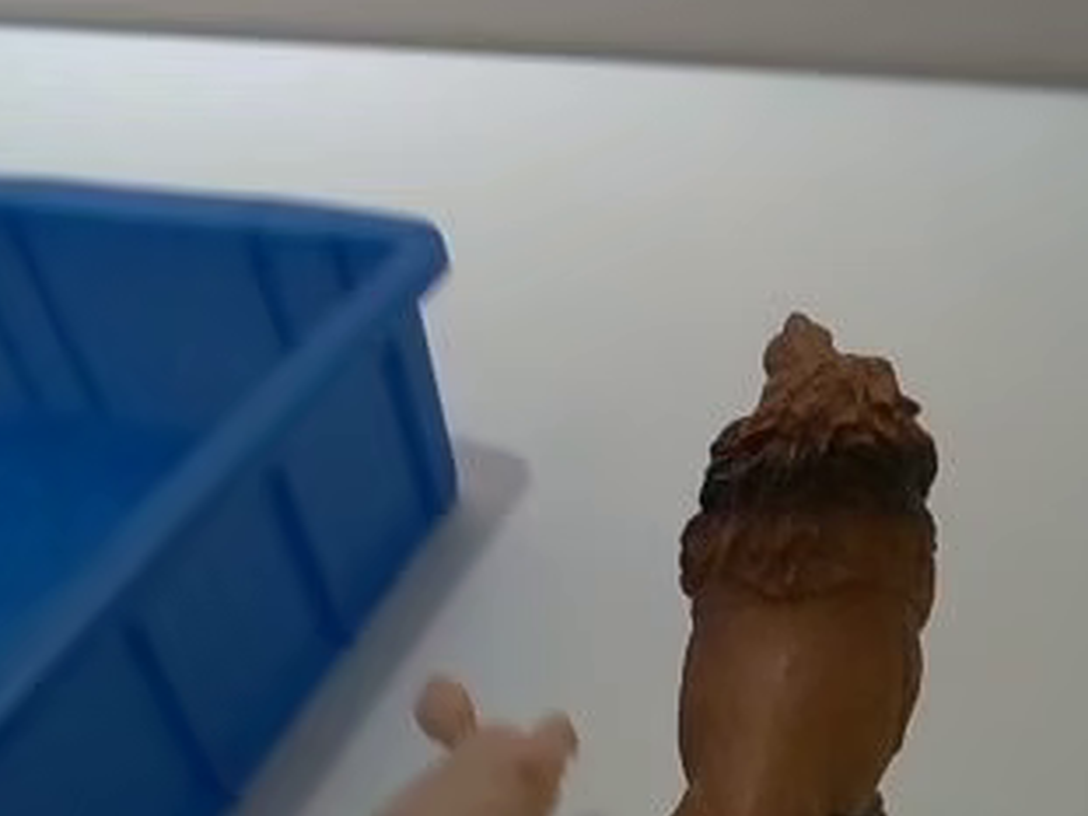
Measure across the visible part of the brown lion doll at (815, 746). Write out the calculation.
Actual size ≈ 2.6 cm
Opposite edges: (680, 734), (896, 754)
Apparent size = √((896 - 680)² + (754 - 734)²) = 217 px
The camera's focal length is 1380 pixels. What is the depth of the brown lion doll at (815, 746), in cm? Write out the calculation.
Distance = focal length × actual size / apparent size = 1380 × 2.6 / 217 = 16.5 cm
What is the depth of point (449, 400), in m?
0.39
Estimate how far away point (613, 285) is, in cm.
42.8
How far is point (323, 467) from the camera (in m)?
0.29
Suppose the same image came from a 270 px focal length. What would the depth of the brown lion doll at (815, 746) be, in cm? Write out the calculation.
Distance = focal length × actual size / apparent size = 270 × 2.6 / 217 = 3.2 cm
